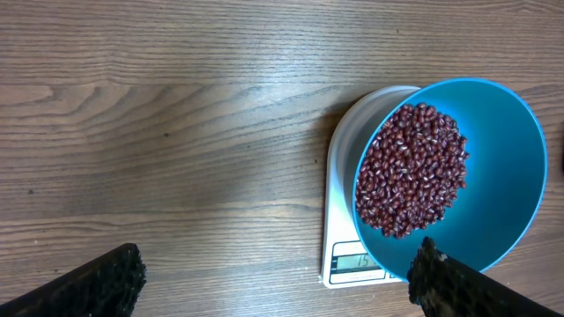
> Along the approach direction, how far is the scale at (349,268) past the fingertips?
Roughly 16.1 cm ahead of the tips.
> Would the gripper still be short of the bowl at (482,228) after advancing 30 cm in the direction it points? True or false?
False.
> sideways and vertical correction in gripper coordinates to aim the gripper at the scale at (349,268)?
Shift 7.5 cm right and 17.7 cm down.
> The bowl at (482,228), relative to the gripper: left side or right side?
Right, judging by the image.
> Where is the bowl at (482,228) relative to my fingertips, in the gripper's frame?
Shift 18.7 cm right, 10.2 cm down and 13.9 cm forward.
